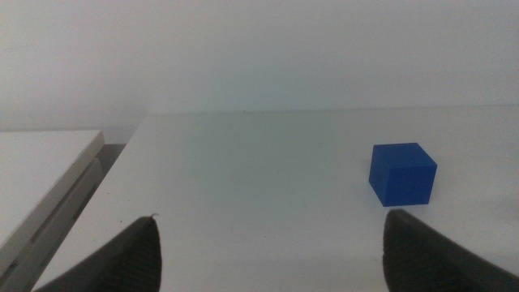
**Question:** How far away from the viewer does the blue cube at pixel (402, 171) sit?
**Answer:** The estimated depth of the blue cube at pixel (402, 171) from the camera is 0.379 metres.

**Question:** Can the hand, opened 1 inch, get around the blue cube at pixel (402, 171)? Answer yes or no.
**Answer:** no

